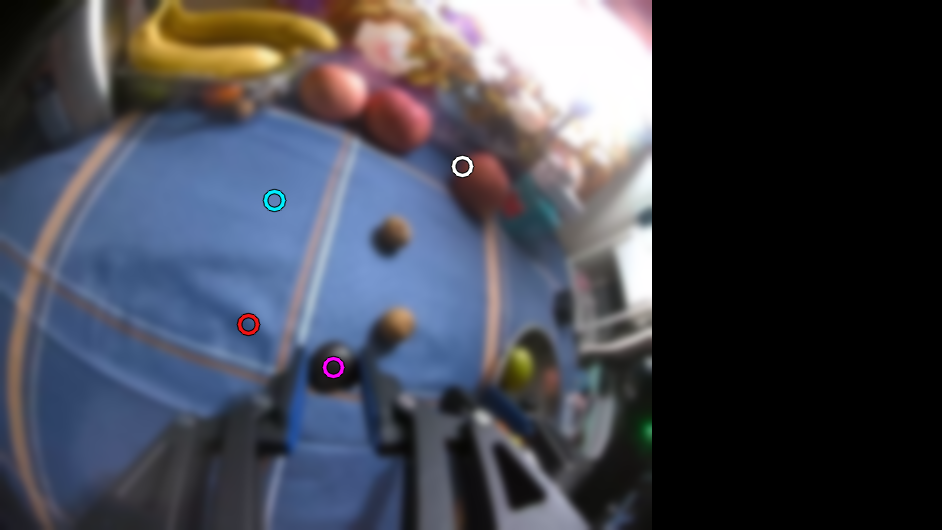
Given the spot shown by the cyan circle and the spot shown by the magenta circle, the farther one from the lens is the spot shown by the cyan circle.
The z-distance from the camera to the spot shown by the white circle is 24.7 cm.
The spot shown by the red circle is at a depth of 15.1 cm.
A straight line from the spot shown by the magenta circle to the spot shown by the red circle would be 6.8 cm long.
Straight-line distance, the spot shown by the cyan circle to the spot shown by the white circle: 22.9 cm.
